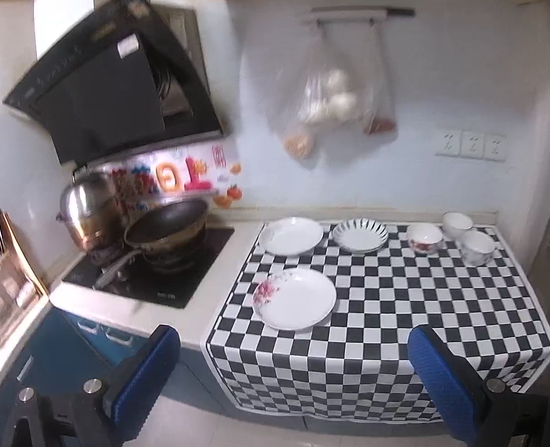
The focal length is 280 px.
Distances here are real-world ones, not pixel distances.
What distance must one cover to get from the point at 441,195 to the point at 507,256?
0.329 m

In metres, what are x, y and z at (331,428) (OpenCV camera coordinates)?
(0.229, 0.877, 0.932)

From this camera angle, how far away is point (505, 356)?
42.5cm

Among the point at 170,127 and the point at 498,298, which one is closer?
the point at 498,298

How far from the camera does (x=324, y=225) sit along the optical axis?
1004 mm

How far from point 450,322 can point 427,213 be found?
453 millimetres

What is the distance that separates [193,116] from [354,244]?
671mm

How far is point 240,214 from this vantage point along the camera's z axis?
111.5cm

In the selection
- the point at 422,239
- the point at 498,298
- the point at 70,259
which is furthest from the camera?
the point at 70,259

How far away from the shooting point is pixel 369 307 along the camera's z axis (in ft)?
2.155

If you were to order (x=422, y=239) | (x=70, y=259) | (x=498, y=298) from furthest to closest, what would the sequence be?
(x=70, y=259)
(x=422, y=239)
(x=498, y=298)

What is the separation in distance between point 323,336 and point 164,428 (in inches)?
49.14

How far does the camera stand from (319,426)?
0.946 m

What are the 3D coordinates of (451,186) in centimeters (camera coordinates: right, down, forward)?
(60.1, -13.8, 80.7)

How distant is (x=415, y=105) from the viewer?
2.338 ft

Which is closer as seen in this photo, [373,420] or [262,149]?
[373,420]

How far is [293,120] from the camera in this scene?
0.849m

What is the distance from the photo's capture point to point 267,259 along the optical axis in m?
0.892

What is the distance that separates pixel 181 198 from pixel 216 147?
0.307 metres

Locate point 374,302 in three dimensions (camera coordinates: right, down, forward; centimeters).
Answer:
(25.8, 20.3, 66.6)

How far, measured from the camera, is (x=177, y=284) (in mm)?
867

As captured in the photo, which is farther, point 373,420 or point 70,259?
point 70,259

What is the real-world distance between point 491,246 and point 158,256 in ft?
3.645
